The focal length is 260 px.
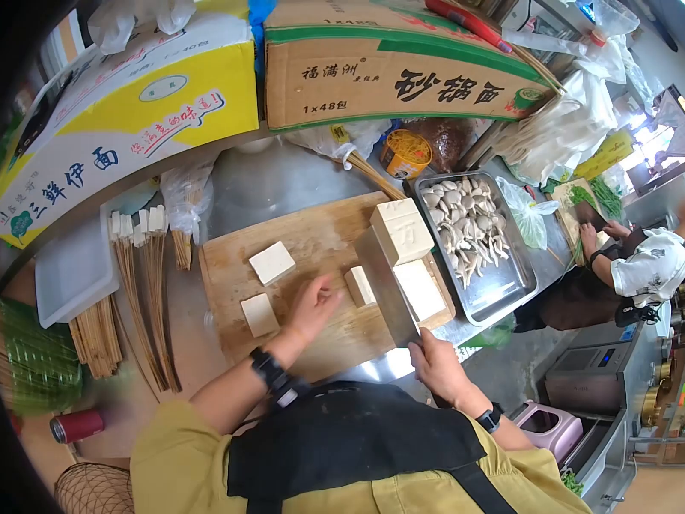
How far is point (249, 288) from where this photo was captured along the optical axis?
0.488 m

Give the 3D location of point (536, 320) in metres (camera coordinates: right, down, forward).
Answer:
(0.957, 0.320, 1.025)

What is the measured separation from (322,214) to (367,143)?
21.4cm

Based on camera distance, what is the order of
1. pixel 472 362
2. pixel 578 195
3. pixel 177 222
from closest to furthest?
pixel 177 222, pixel 578 195, pixel 472 362

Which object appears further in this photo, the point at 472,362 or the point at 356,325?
the point at 472,362

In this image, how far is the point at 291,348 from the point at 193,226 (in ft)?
1.120

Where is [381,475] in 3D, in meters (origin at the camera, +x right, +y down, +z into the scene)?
(0.024, 0.180, 0.160)

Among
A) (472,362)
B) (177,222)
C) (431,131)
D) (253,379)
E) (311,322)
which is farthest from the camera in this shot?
(472,362)

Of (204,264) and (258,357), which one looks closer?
(258,357)

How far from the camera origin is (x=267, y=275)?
0.454 m

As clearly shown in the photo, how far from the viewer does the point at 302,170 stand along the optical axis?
61.7cm

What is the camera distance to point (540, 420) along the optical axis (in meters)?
1.309

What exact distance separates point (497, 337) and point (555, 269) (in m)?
0.527

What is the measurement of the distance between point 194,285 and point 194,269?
1.30 inches

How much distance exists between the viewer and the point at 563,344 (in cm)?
161.2

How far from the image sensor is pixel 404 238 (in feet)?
1.622

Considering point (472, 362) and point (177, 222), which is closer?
point (177, 222)

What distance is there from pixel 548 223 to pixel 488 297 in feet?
1.524

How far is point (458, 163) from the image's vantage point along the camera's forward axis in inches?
26.74

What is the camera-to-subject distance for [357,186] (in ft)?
2.076

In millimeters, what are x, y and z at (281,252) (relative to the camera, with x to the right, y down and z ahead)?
(-109, -8, 463)

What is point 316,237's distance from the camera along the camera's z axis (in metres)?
0.537

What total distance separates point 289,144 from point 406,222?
1.235 feet
